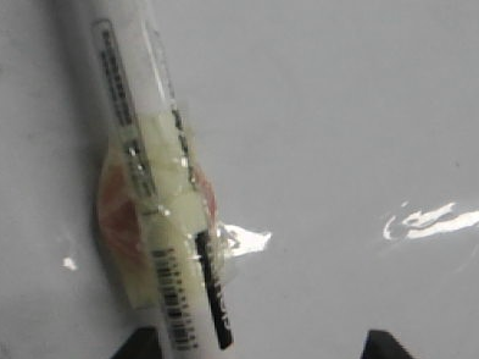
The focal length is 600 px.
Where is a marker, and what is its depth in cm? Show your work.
Pixel: (179, 236)
Edge pixels: (136, 205), (198, 188)
Apparent size = √((198 − 136)² + (205 − 188)²) = 64 px
Real size ≈ 1.5 cm
Depth = focal length × real size / apparent size = 600 × 1.5 / 64 = 14.1 cm
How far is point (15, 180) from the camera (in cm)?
14.8
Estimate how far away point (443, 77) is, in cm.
19.7
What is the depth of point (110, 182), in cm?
14.9
